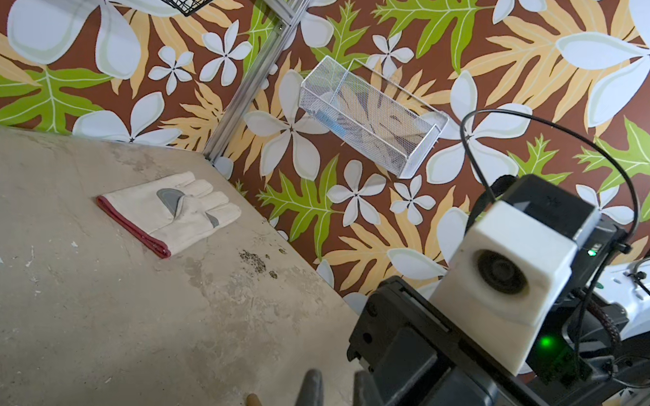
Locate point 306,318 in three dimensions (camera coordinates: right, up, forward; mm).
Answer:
(-32, -190, 577)

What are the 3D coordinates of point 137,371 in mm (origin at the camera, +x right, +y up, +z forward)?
(-186, -158, 332)

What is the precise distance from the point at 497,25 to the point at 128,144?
76.2 cm

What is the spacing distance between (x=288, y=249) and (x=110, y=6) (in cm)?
50.4

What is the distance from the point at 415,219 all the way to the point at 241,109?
1.696 feet

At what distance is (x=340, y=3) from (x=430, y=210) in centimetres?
49.5

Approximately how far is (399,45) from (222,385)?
68.0 cm

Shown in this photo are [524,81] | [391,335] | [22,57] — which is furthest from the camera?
[524,81]

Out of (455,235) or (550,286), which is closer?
(550,286)

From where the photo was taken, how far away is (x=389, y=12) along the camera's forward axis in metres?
0.72

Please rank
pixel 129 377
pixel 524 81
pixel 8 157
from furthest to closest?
pixel 524 81 > pixel 8 157 > pixel 129 377

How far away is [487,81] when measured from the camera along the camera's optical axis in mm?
649

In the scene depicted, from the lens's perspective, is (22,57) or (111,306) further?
(22,57)

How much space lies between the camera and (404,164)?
0.60 meters

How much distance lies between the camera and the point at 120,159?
59.7cm

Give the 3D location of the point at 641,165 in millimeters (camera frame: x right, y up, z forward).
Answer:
(562, 62, 559)

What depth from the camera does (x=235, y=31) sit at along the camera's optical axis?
0.73 meters

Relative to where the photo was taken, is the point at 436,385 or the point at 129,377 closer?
the point at 436,385

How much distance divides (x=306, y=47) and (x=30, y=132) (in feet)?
1.84

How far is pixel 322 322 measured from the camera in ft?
1.96

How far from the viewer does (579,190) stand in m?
0.59

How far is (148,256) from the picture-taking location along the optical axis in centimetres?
45.9

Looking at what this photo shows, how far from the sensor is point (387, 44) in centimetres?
72.7
